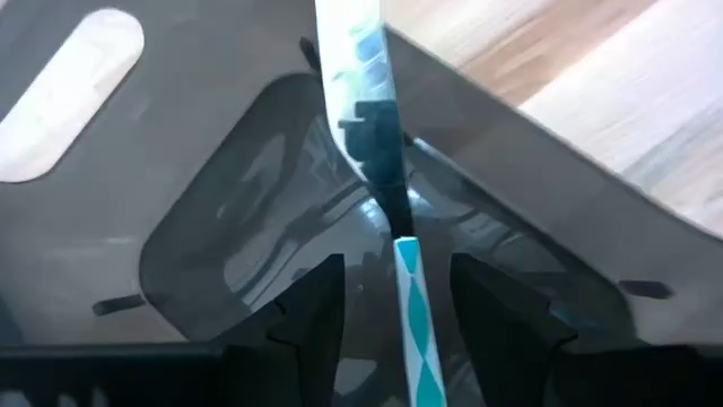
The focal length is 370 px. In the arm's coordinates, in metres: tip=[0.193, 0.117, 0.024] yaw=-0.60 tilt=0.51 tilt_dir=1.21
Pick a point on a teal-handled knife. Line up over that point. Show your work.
Teal-handled knife: pixel (363, 112)
Going straight down, the gripper lands at: (398, 271)
Error right in the picture ≈ -0.009 m
Error up in the picture ≈ 0.047 m
Picture right, in the arm's axes = (cos(yaw), sin(yaw)) = (cos(-0.60), sin(-0.60)) = (0.825, -0.565)
Picture up, in the arm's axes = (-sin(yaw), cos(yaw)) = (0.565, 0.825)
Move = error right × picture right + error up × picture up = -0.009 × (0.825, -0.565) + 0.047 × (0.565, 0.825) = (0.019, 0.044) m
Target = tip + move = (0.193, 0.117) + (0.019, 0.044) = (0.212, 0.161) m
Distance to move = √(0.019² + 0.044²) = 0.048 m
Already lined up (within 0.02 m)? 0.048 ≥ 0.02, so no
